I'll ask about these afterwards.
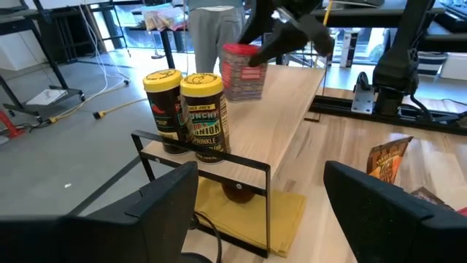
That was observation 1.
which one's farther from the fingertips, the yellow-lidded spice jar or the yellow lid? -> yellow lid
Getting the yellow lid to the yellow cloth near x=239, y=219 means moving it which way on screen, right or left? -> right
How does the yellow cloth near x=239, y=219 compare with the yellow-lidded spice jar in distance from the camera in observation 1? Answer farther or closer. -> farther
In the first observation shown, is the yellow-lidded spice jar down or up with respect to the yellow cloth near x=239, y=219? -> up
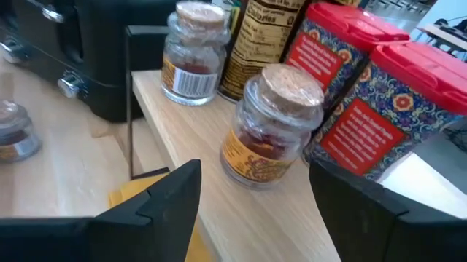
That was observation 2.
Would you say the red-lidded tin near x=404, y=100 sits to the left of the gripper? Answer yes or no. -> No
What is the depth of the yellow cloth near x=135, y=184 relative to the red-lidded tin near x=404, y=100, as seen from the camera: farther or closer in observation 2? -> farther
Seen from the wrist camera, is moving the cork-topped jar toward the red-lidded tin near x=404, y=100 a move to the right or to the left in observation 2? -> right
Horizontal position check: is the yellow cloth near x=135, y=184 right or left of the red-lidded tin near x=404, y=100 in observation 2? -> left
